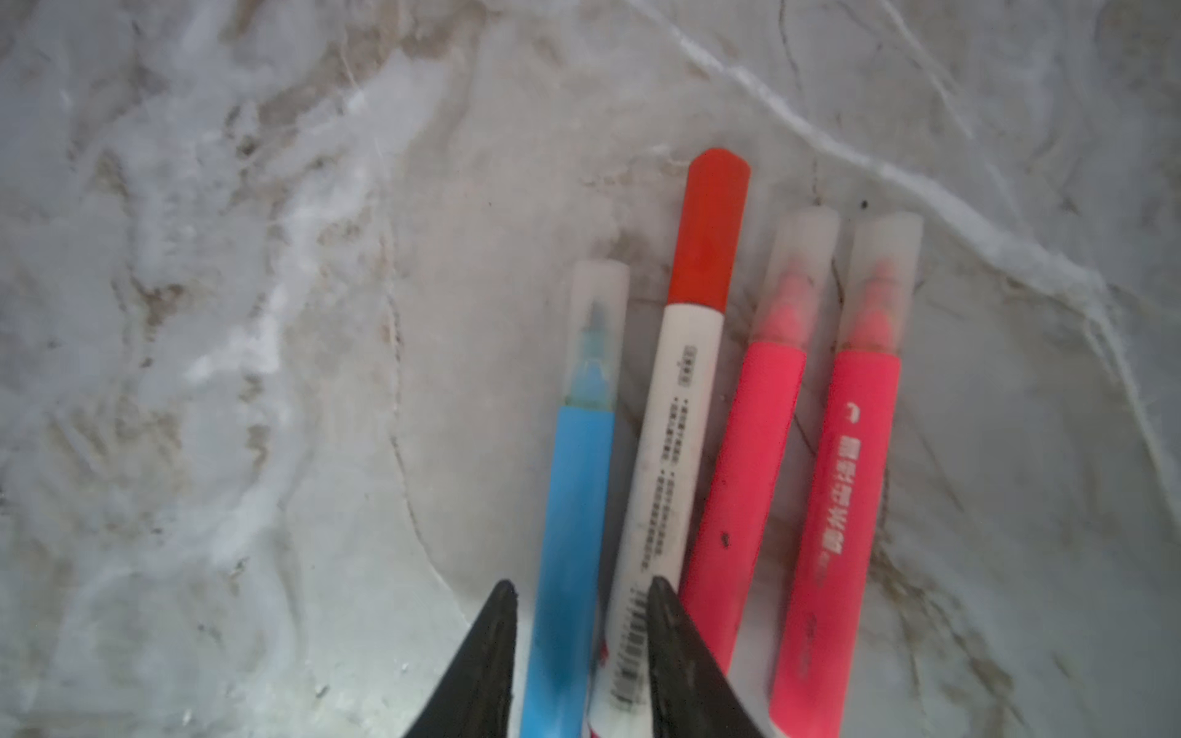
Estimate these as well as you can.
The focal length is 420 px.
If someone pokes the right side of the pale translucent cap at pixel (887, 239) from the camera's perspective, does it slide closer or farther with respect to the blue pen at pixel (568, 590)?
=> Closer.
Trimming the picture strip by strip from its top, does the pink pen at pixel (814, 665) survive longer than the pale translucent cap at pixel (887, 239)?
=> Yes.
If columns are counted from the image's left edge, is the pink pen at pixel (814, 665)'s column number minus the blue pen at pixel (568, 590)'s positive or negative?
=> Positive.
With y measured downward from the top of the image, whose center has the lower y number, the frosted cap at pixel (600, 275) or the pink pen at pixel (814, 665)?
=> The frosted cap.
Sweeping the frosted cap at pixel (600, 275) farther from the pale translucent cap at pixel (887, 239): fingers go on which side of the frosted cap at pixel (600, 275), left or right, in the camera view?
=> Right.
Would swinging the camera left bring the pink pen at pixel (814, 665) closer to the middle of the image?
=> No.
